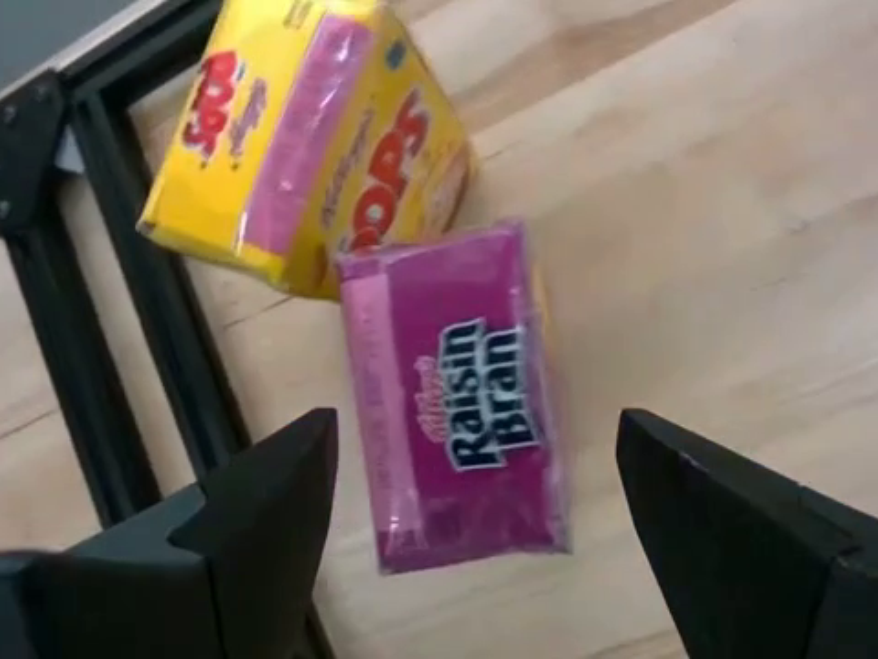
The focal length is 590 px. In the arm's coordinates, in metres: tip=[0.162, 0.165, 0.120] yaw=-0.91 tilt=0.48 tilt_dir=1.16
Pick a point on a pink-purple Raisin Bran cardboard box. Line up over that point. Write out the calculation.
Pink-purple Raisin Bran cardboard box: pixel (458, 412)
Going straight down, the gripper lands at: (510, 421)
Gap right in the image ≈ -0.013 m
Gap up in the image ≈ 0.003 m
Image right, in the arm's axes = (cos(yaw), sin(yaw)) = (cos(-0.91), sin(-0.91)) = (0.614, -0.790)
Image up, in the arm's axes = (-sin(yaw), cos(yaw)) = (0.790, 0.614)
Move = gap right × image right + gap up × image up = -0.013 × (0.614, -0.790) + 0.003 × (0.790, 0.614) = (-0.006, 0.012) m
Goal = tip + move = (0.162, 0.165) + (-0.006, 0.012) = (0.156, 0.177) m
Distance to move = √((-0.006)² + 0.012²) = 0.013 m
Lined up already (within 0.02 m)? 0.013 < 0.02, so yes
